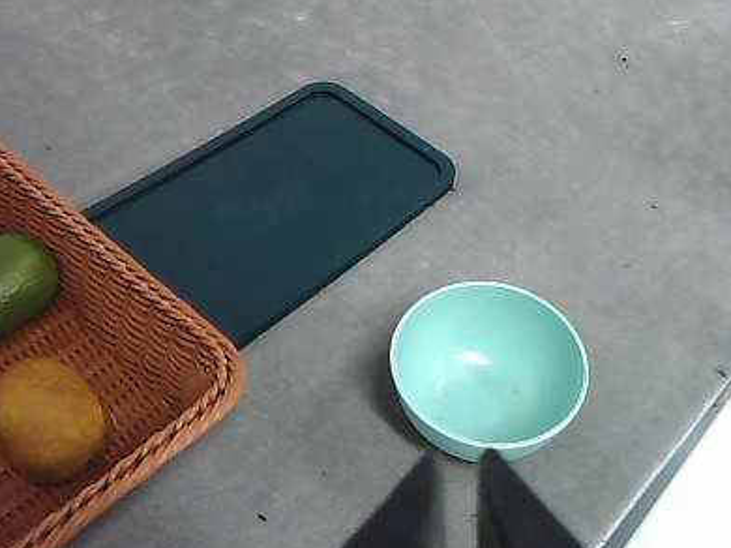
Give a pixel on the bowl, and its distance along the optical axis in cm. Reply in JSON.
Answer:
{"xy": [490, 368], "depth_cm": 55.8}

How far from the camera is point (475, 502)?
505 mm

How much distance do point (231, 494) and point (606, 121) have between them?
0.46 metres

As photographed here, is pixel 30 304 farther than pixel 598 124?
No

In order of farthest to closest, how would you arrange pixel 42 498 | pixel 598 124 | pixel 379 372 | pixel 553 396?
pixel 598 124, pixel 379 372, pixel 553 396, pixel 42 498

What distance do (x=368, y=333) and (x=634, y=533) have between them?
0.702 feet

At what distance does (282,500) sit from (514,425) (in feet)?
0.48

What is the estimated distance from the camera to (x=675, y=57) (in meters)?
0.81

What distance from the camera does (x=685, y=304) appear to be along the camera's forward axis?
0.61m

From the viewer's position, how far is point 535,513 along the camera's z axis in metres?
0.10

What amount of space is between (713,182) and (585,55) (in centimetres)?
19.0

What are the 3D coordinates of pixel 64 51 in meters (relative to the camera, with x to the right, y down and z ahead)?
(-0.253, -0.189, 0.761)

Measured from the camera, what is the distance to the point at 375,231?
2.099 ft

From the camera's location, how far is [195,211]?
0.65 metres

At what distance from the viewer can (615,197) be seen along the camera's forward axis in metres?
0.68

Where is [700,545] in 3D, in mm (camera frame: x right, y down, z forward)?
(199, 162, 490)

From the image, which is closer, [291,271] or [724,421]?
[724,421]

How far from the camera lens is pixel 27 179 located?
0.57 metres
